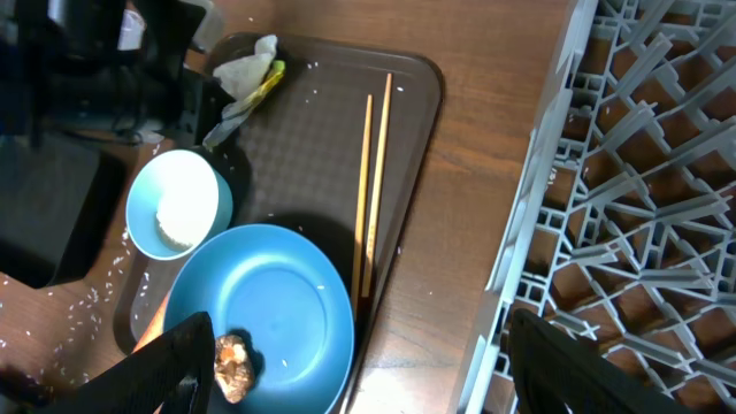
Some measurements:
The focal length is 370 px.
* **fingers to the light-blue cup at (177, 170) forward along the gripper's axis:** 13 in
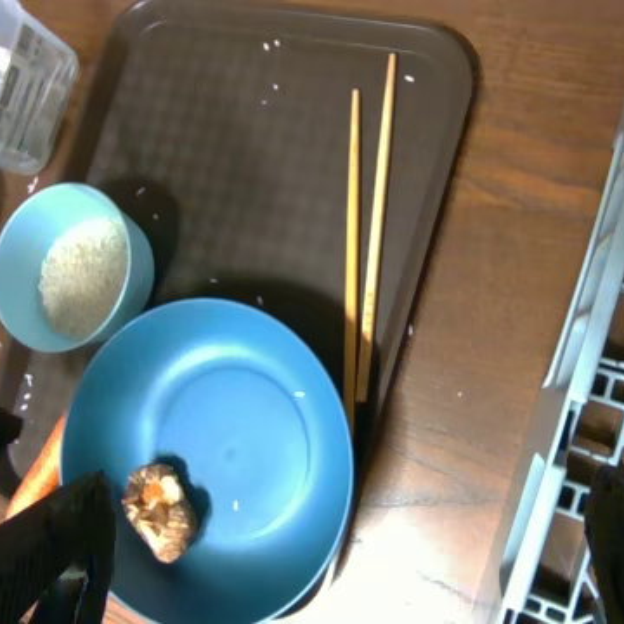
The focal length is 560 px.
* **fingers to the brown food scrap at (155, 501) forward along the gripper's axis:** 8 in
